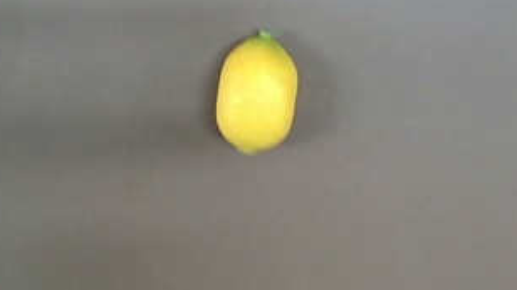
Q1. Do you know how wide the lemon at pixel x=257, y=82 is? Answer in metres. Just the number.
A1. 0.058

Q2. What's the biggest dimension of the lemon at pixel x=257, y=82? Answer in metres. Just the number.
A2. 0.092

